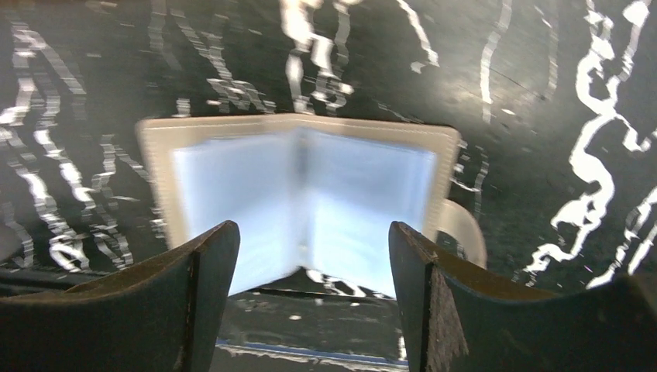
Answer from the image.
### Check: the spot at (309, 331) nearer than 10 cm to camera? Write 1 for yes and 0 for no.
0

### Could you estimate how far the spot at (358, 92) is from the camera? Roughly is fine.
17 cm.

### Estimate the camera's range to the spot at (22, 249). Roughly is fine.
27 cm.

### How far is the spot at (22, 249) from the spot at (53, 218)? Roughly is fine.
6 cm.

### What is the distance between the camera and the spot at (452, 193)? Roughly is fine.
19 cm.

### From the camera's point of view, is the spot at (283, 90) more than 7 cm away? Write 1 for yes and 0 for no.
1

